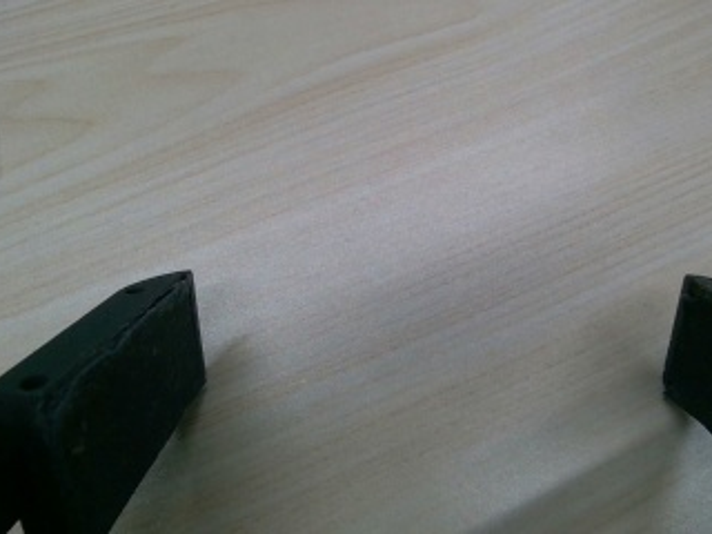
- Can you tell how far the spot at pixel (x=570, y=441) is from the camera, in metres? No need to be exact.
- Maybe 0.10 m.
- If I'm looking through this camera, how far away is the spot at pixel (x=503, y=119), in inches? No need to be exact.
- Estimated at 5 in.
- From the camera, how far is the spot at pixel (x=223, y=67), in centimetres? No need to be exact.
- About 14 cm from the camera.
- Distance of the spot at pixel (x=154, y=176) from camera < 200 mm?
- Yes
